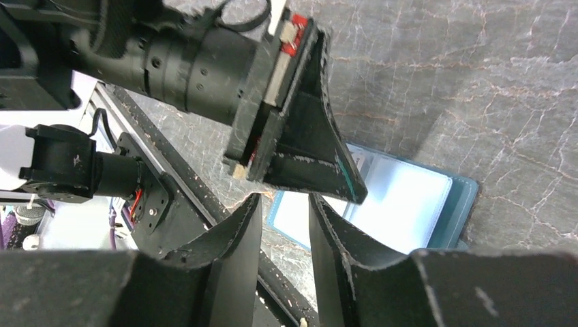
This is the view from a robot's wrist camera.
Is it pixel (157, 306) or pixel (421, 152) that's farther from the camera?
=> pixel (421, 152)
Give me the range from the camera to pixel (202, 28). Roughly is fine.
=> 6 inches
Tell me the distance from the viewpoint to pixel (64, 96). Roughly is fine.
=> 7 inches
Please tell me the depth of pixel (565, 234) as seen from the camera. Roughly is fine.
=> 7 inches
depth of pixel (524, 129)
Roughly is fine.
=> 8 inches
